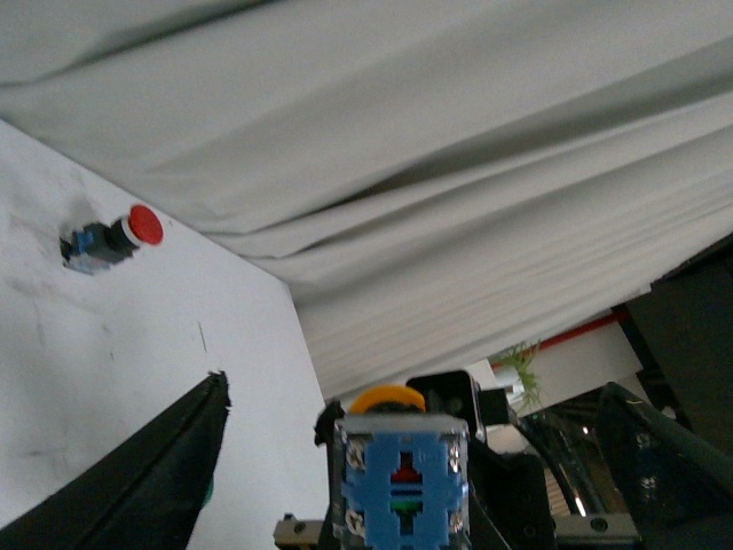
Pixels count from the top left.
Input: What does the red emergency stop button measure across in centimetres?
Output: 3.4
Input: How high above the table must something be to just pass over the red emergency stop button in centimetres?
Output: 7.7
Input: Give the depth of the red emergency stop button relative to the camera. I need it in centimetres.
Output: 38.4
